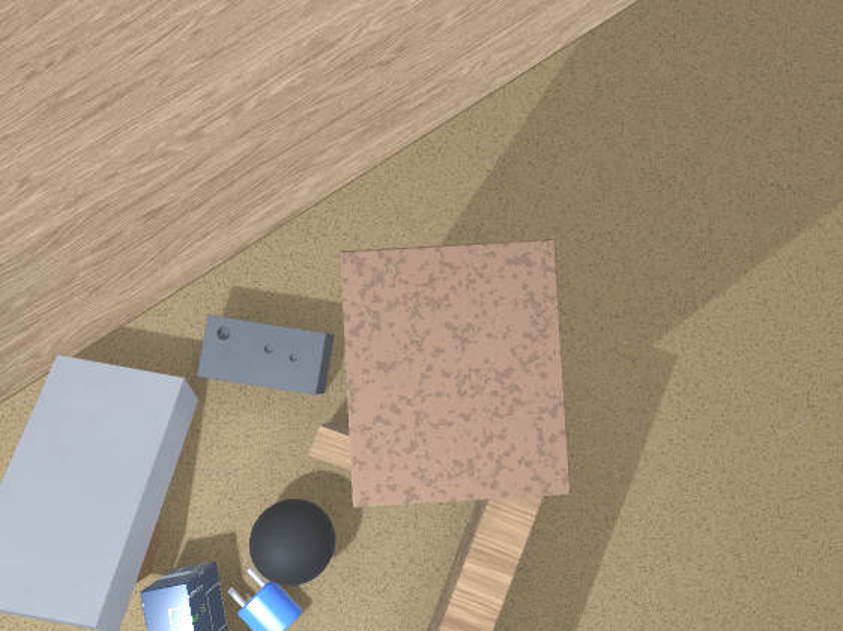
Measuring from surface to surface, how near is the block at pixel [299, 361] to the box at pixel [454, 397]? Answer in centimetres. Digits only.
4.9
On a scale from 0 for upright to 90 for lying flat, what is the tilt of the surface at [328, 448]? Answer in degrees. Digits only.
90
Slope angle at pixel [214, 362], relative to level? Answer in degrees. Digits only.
0
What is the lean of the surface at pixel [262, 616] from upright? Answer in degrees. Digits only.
88
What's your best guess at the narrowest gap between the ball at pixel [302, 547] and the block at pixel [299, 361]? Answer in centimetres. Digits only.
7.2
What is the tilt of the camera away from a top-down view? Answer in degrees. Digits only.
5
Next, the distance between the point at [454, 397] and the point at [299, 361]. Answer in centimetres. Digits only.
25.3
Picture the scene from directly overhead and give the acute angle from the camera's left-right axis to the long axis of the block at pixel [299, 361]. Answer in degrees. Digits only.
9
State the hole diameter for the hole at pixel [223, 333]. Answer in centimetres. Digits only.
0.9
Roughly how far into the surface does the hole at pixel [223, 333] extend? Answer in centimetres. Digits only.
0.5
